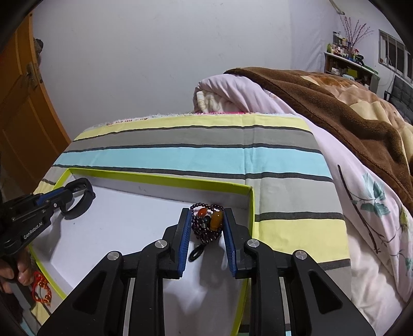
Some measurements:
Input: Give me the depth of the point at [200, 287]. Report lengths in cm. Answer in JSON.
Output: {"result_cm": 10.3}
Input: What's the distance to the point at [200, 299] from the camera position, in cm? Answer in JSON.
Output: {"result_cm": 9.6}
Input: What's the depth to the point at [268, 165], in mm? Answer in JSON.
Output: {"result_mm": 179}
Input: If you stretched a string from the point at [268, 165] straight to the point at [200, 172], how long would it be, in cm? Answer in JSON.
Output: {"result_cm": 8.2}
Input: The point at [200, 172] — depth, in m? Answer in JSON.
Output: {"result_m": 0.191}
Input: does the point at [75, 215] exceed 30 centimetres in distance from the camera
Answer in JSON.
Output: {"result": false}
